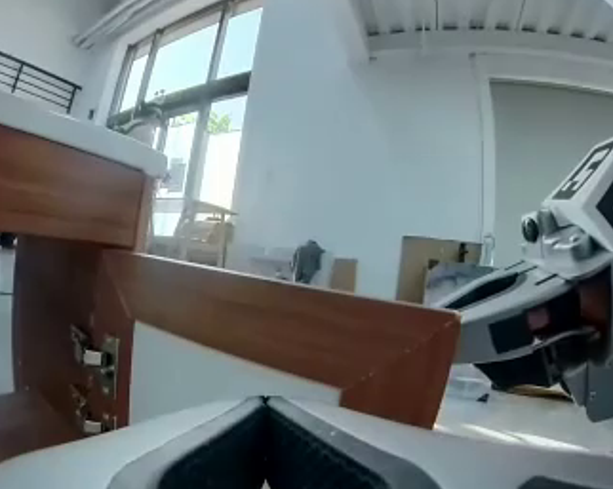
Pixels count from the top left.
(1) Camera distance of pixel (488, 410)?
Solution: It's about 1518 mm away.
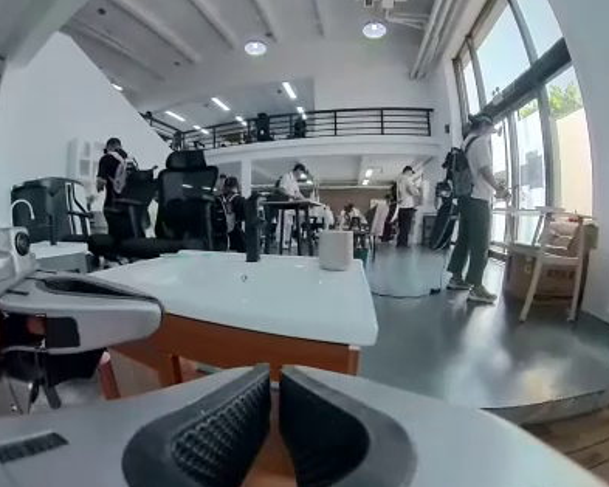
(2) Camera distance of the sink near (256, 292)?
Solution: It's about 407 mm away.
